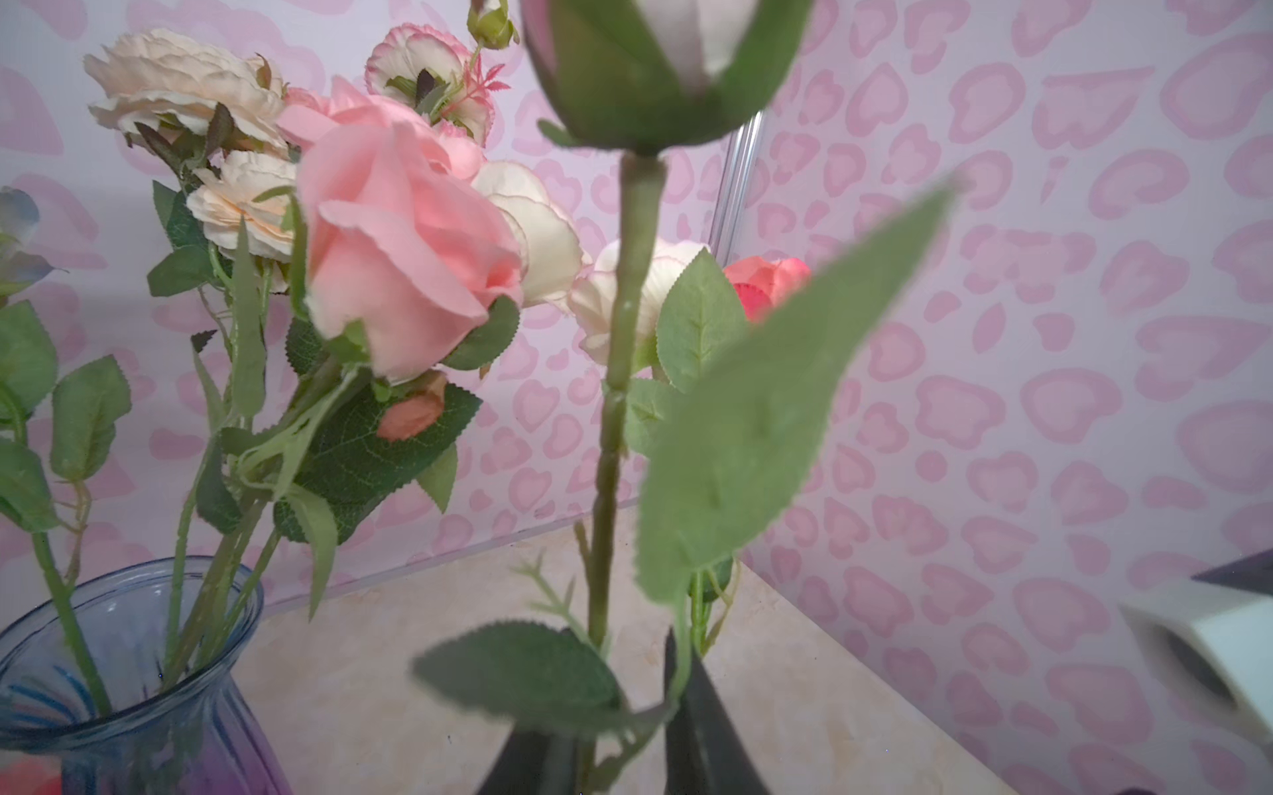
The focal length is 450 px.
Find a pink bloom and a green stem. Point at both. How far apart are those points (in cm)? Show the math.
Pink bloom: pixel (413, 246), depth ~ 9.5 cm
Green stem: pixel (95, 683), depth ~ 22.4 cm
Difference in the image plane ~ 27.6 cm
Depth difference = 22.4 - 9.5 = 12.9 cm
Straight-line distance = sqrt(difference in the image plane**2 + depth difference**2) = sqrt(27.6**2 + 12.9**2) = 30.5 cm
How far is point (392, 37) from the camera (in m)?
0.272
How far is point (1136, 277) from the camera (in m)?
0.409
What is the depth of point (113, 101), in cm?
20.9
